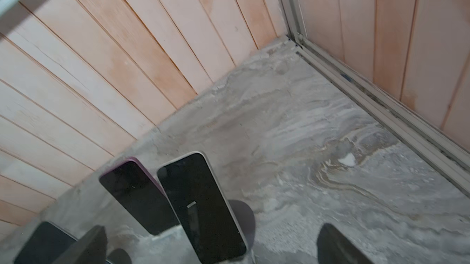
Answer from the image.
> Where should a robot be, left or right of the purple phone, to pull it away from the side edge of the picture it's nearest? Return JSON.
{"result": "right"}
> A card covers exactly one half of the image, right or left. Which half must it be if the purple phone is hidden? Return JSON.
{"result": "left"}
